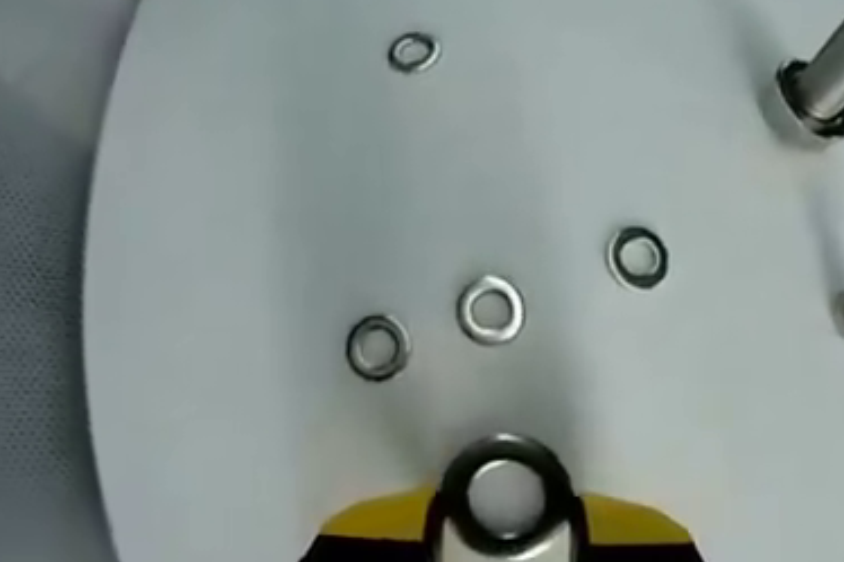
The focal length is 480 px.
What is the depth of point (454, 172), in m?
0.145
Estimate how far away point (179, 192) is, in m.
0.149
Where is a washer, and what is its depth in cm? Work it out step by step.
Position in the image: (488, 335)
Opposite edges: (456, 310), (524, 310)
Apparent size = 524 - 456 = 68 px
Actual size: about 1.9 cm
Distance from the camera = focal length * actual size / apparent size = 480 * 1.9 / 68 = 13.4 cm
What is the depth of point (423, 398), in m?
0.131
